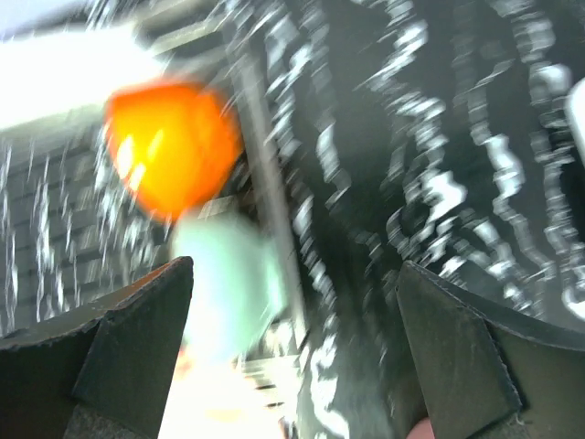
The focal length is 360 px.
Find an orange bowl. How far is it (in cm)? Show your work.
Position in the image: (174, 134)
Edge pixels: (143, 86), (207, 201)
Size in pixels = √((207 - 143)² + (201 - 86)²) = 132 px
Real size ≈ 8.9 cm
Depth = focal length · real size / size in pixels = 360 · 8.9 / 132 = 24.3 cm
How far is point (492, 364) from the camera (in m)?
0.076
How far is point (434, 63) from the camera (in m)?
0.323
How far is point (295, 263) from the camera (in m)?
0.336
